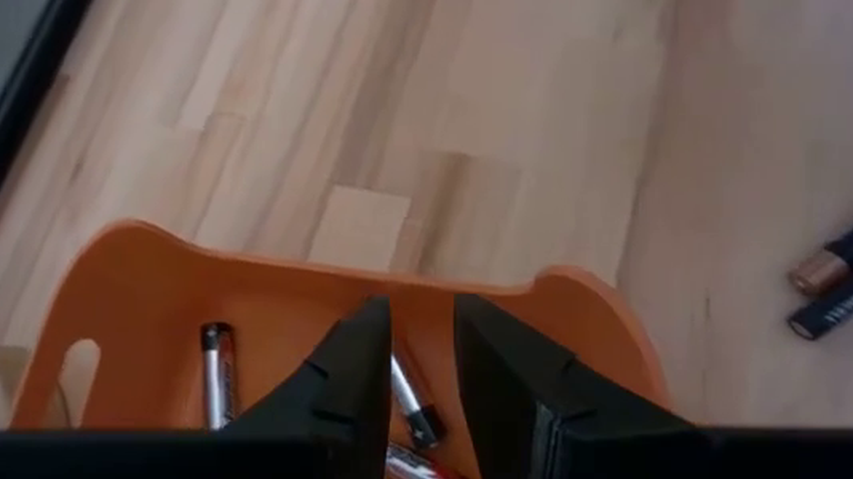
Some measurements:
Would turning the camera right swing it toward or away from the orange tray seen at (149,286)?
away from
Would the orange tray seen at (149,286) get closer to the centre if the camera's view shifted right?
no
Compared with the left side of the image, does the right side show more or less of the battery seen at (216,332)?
less
